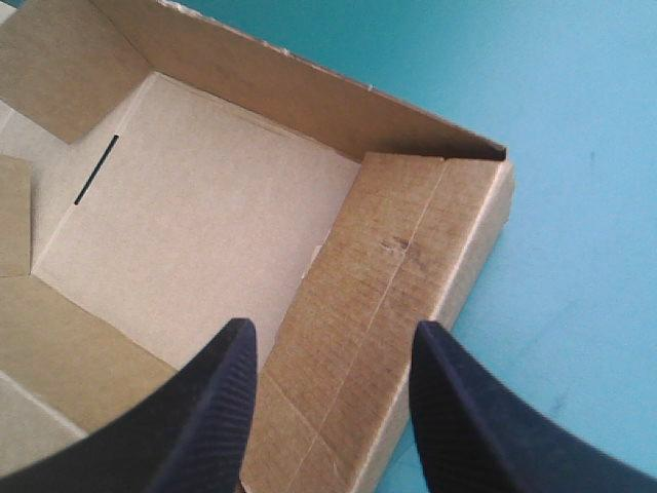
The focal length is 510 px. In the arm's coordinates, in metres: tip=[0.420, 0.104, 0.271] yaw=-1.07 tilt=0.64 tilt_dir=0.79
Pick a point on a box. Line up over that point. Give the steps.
Box: pixel (220, 179)
Spot straight below the gripper: (394, 355)
Offset right in the picture ≈ -0.120 m
Offset up in the picture ≈ 0.117 m
Picture right, in the arm's axes = (cos(yaw), sin(yaw)) = (cos(-1.07), sin(-1.07)) = (0.480, -0.877)
Picture up, in the arm's axes = (-sin(yaw), cos(yaw)) = (0.877, 0.480)
Move = offset right * picture right + offset up * picture up = -0.120 * (0.480, -0.877) + 0.117 * (0.877, 0.480) = (0.045, 0.161) m
Target = tip + move = (0.420, 0.104) + (0.045, 0.161) = (0.465, 0.265) m
Length of the move = sqrt(0.045^2 + 0.161^2) = 0.167 m
Lined up already (within 0.02 m)? 0.167 >= 0.02, so no
